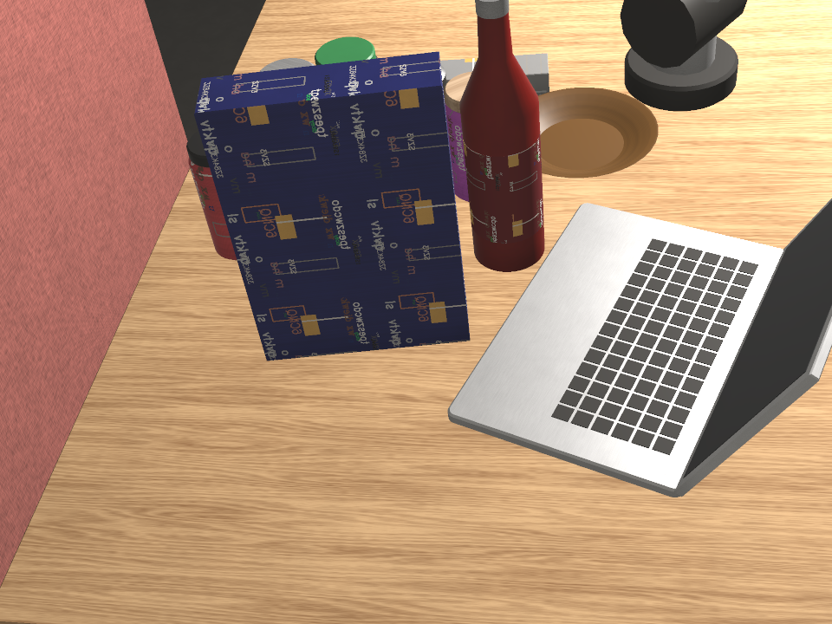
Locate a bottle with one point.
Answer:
[502, 149]

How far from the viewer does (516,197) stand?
3.654 ft

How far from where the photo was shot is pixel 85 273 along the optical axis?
1566mm

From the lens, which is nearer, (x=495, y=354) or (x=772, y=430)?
(x=772, y=430)

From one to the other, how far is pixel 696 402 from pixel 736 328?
4.08 inches

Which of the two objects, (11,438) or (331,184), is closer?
(331,184)

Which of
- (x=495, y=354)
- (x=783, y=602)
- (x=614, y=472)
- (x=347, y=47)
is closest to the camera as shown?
(x=783, y=602)

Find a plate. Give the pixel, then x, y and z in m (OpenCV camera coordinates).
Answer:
(593,132), at (0.210, -0.213, 1.334)

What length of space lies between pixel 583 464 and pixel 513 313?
196mm

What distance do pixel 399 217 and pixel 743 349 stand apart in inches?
13.28

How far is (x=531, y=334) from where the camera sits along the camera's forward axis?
1097 mm

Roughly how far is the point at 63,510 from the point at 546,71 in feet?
2.488

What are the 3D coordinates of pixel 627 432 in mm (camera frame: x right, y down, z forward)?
(187, 107, 996)

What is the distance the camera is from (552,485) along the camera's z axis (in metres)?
0.980

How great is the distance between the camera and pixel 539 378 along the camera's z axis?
1054 mm

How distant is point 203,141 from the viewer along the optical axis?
37.03 inches

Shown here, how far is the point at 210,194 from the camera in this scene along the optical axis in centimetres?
117.5

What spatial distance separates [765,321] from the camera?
39.92 inches

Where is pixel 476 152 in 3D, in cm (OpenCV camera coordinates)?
(5.8, -15.4, 108.7)
